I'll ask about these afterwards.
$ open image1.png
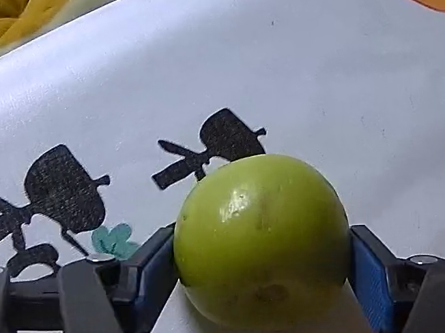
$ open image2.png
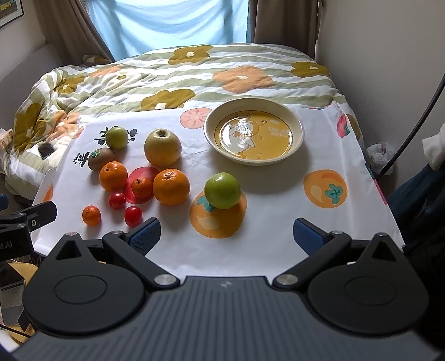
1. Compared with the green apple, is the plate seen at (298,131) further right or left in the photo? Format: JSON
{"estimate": "right"}
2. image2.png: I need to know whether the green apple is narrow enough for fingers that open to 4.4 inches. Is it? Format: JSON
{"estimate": true}
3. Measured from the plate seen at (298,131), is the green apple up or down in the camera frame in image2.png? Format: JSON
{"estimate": "down"}
